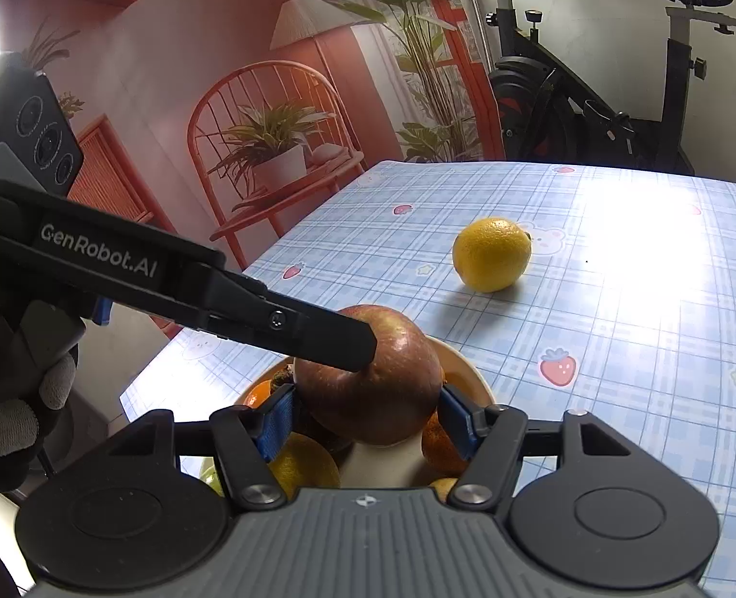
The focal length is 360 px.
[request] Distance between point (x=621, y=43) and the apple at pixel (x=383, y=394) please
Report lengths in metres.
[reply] roughly 1.356 metres
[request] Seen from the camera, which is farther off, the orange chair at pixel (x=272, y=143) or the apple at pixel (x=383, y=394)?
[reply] the orange chair
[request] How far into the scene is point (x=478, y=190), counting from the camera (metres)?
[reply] roughly 0.430 metres
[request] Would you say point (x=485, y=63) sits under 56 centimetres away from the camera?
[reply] no
